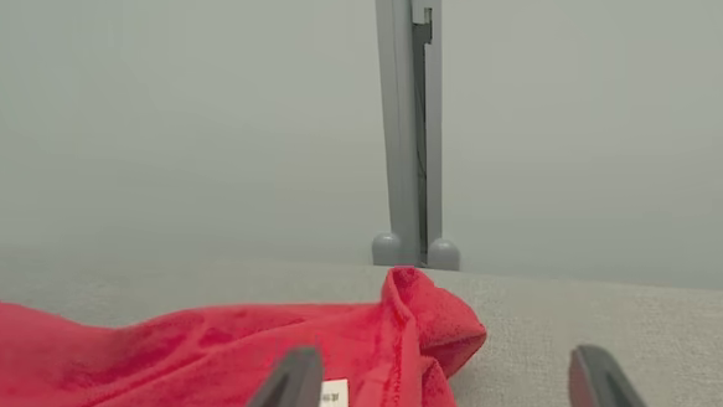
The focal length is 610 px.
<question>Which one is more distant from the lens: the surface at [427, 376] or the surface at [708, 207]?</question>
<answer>surface at [708, 207]</answer>
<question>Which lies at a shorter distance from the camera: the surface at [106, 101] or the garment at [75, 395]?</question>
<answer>garment at [75, 395]</answer>
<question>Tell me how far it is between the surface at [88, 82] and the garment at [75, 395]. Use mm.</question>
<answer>659</answer>
